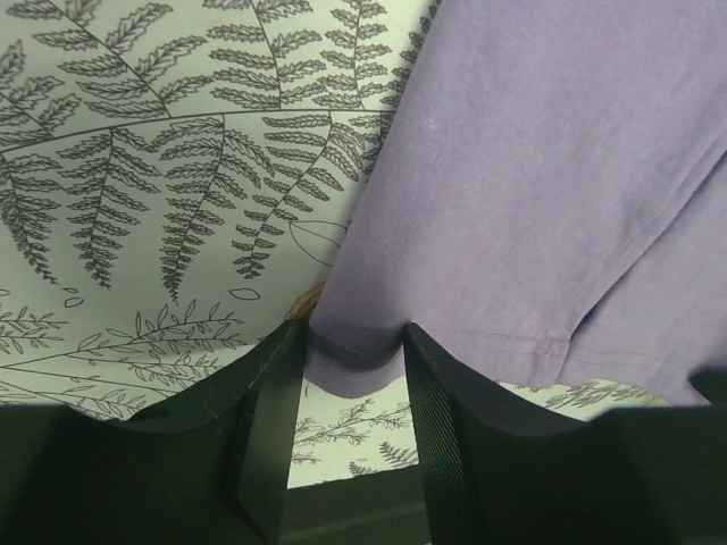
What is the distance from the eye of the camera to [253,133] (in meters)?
0.10

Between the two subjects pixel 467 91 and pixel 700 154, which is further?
pixel 700 154

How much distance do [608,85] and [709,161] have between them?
55 mm

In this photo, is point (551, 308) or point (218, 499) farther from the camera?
point (551, 308)

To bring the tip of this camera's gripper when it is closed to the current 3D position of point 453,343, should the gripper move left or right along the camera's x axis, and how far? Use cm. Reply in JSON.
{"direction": "right", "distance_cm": 3.9}

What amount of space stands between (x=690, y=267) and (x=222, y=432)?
197mm

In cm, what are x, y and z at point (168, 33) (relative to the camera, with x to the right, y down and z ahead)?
(-3.7, -4.9, 8.8)

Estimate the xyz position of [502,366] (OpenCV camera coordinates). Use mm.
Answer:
(59, 36, 178)

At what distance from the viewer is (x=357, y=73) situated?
0.10 metres

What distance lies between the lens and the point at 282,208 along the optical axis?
12.0 centimetres

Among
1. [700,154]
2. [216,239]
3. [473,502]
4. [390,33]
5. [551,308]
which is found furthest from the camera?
[551,308]

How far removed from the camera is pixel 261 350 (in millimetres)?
112

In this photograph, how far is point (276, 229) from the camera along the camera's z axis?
0.12 m

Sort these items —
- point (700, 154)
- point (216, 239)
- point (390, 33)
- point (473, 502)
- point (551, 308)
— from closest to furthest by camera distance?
point (473, 502) → point (390, 33) → point (216, 239) → point (700, 154) → point (551, 308)

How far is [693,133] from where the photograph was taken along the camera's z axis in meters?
0.14

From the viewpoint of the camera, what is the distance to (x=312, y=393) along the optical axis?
176 millimetres

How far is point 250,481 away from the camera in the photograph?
7.6cm

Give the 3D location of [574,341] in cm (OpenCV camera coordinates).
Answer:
(9.2, 2.7, 18.5)

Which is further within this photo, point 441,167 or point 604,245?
point 604,245

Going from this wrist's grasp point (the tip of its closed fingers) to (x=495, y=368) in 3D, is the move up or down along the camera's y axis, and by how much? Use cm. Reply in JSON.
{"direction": "down", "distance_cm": 1.9}

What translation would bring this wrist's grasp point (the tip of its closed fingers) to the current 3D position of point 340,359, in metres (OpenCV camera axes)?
(-0.004, 0.010, 0.002)

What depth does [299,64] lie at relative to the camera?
0.10m

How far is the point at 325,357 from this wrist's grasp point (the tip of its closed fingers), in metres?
0.01

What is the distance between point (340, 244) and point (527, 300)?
0.254 feet

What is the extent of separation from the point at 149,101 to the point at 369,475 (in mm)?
206

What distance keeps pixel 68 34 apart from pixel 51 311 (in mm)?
73

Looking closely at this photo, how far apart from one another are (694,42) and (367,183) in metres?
0.10
